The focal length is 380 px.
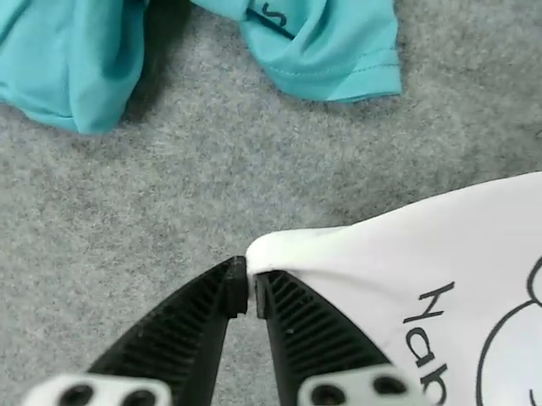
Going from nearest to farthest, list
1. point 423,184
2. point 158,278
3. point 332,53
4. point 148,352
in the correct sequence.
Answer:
point 148,352
point 332,53
point 423,184
point 158,278

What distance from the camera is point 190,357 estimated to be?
0.278ft

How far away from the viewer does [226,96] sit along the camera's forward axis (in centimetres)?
18.6

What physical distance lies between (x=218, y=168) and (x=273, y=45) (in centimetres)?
6.4

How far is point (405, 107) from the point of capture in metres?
0.175

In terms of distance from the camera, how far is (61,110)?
167 mm

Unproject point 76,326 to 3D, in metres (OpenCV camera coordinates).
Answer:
(-0.103, 0.071, 0.215)

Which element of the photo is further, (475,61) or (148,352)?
(475,61)

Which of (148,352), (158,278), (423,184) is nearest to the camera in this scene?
(148,352)

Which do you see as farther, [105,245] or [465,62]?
[105,245]

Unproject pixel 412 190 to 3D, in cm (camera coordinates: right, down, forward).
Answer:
(6.9, -0.4, 17.9)

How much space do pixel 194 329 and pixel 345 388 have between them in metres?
0.039

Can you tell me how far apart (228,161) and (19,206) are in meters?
0.120

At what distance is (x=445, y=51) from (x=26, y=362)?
274 millimetres

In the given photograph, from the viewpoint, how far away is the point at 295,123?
18.3cm

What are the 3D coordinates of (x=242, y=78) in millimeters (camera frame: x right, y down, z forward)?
(-10, -57, 184)

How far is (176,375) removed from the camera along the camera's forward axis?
79 mm

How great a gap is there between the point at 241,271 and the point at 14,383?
195 mm

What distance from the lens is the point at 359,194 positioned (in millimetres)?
183

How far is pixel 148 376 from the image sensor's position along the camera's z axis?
0.259 feet

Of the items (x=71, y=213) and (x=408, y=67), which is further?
(x=71, y=213)

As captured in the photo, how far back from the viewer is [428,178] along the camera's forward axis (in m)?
0.178

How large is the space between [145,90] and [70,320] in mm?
133
